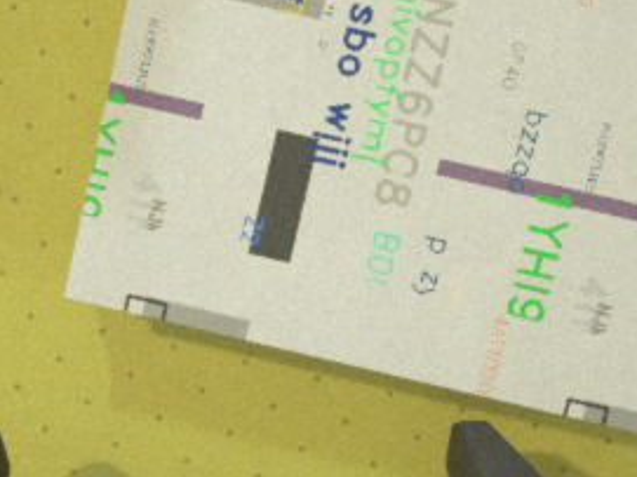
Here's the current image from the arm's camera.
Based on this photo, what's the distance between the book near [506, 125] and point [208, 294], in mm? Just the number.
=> 77
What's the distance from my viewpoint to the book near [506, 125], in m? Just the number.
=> 0.155
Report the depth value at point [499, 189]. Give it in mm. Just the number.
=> 155
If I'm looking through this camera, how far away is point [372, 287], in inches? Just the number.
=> 6.0
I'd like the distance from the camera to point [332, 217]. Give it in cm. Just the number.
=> 15.3
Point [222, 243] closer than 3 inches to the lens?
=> Nope.
